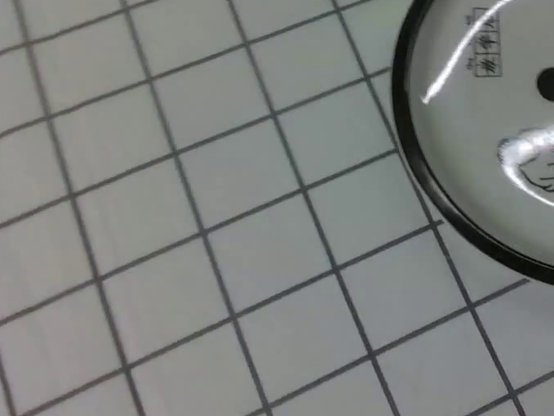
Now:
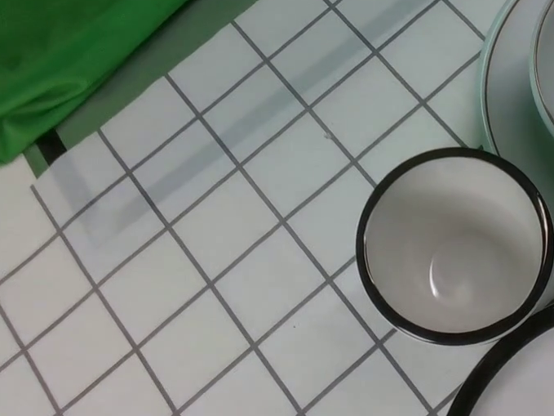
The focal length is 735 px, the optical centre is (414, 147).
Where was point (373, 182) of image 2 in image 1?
out of view
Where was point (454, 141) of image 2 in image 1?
out of view
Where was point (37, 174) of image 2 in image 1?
out of view
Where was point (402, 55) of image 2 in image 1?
out of view
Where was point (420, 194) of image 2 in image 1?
out of view
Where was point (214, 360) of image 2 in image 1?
out of view
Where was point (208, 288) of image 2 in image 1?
out of view
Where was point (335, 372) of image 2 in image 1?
out of view
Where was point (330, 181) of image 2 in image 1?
out of view
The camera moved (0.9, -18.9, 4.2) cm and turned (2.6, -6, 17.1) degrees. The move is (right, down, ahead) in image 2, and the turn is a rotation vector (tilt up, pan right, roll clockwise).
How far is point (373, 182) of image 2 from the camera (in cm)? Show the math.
Match in image 1: out of view, so can't triangulate
Depth by eye ≈ 37.4 cm
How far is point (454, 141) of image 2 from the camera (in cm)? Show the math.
Match in image 1: out of view, so can't triangulate
Depth by eye ≈ 37.3 cm
